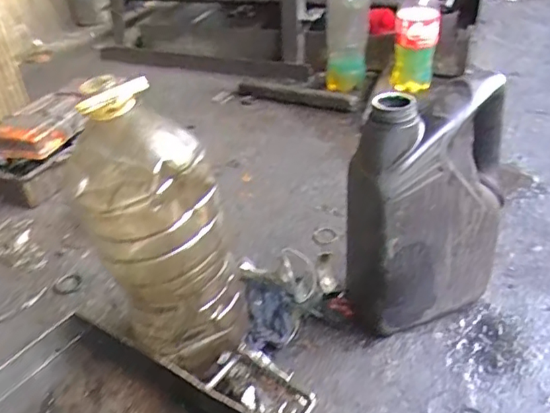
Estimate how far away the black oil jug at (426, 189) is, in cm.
72.3
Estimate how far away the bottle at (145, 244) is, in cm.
64.1
